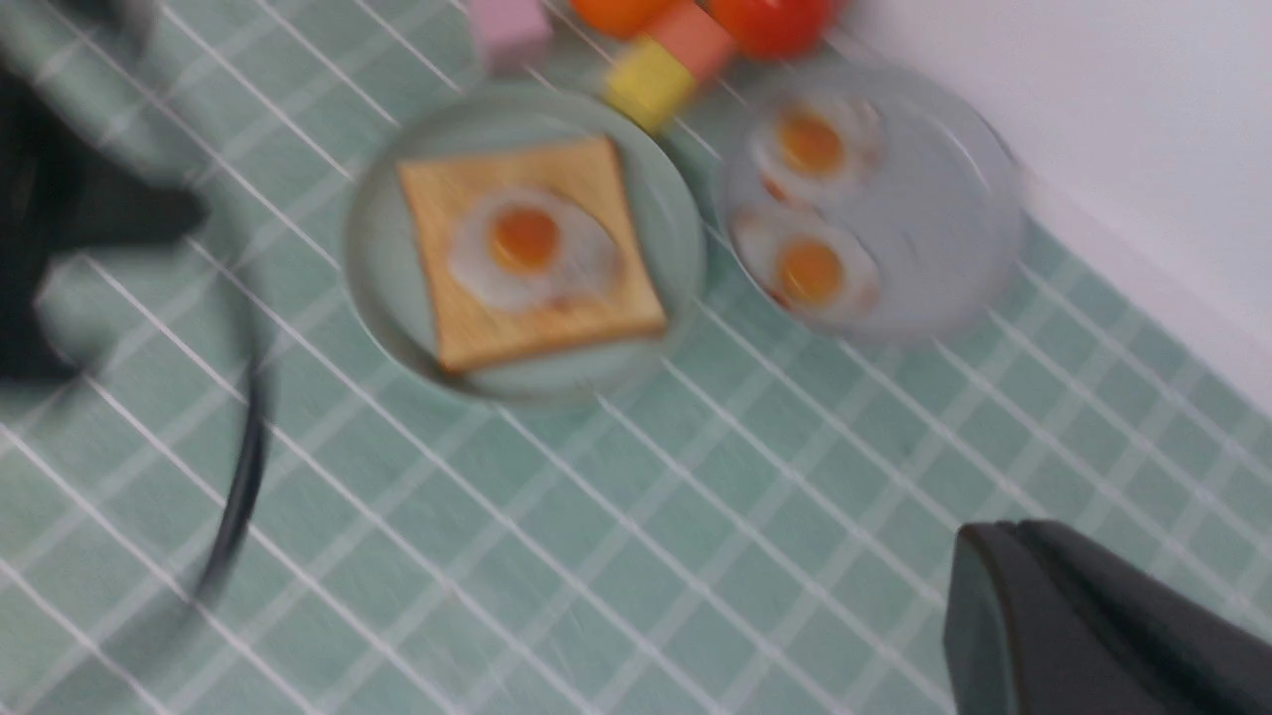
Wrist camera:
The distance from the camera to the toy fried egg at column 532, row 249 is 46.1 centimeters.
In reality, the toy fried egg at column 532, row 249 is 8.3 centimeters wide.
